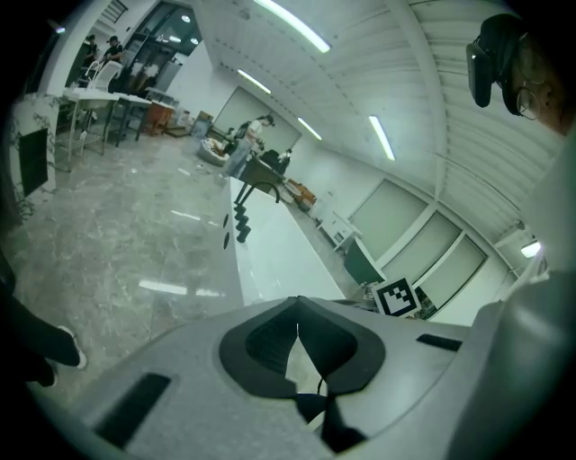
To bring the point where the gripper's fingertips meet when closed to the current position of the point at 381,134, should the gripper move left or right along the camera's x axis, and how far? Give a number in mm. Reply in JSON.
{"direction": "right", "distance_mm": 1646}

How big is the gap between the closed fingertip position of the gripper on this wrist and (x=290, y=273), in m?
1.16

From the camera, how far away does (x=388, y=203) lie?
3.34m

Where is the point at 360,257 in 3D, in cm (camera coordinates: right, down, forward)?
(149.6, 58.3, 276.3)

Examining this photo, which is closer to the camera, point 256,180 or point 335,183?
point 256,180

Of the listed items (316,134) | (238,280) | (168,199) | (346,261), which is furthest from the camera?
(316,134)

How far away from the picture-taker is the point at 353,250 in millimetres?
2962

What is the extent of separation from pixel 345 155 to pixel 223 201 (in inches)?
204.06

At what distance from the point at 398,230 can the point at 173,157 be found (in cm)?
526.7

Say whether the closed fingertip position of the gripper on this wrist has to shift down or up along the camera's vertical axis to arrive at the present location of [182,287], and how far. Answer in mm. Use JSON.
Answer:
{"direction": "down", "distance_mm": 344}

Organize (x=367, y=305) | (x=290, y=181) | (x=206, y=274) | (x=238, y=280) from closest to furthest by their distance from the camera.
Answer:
(x=367, y=305), (x=238, y=280), (x=206, y=274), (x=290, y=181)

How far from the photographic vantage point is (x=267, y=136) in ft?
17.23

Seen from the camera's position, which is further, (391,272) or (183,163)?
(391,272)

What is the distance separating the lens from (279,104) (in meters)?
4.45

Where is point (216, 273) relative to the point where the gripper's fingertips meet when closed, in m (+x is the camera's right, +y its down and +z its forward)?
(-0.487, 0.220, 0.674)

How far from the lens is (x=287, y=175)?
6370mm

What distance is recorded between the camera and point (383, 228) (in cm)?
327.0

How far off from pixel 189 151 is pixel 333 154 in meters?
5.10

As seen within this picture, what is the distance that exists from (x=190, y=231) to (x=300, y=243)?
108.4 centimetres

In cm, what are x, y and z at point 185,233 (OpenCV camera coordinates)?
(-100.0, 2.3, 110.1)

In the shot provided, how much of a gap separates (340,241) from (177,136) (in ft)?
18.25

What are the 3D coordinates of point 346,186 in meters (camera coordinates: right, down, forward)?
(1.875, -1.537, 4.407)

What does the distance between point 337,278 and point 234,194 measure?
2182 mm

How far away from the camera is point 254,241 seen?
1.48 metres

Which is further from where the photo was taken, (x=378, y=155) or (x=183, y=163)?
(x=378, y=155)

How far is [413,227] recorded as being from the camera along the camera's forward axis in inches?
106.31

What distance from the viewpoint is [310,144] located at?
588.9cm
